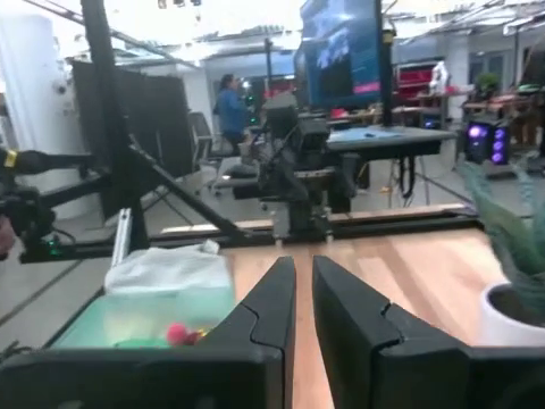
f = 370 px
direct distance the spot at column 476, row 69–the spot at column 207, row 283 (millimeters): 5628
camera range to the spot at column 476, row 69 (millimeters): 5031
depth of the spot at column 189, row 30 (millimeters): 4545
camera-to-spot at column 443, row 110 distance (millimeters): 5148
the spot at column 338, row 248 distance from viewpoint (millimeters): 749
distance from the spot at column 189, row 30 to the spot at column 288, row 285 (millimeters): 5074
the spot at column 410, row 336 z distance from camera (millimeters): 61
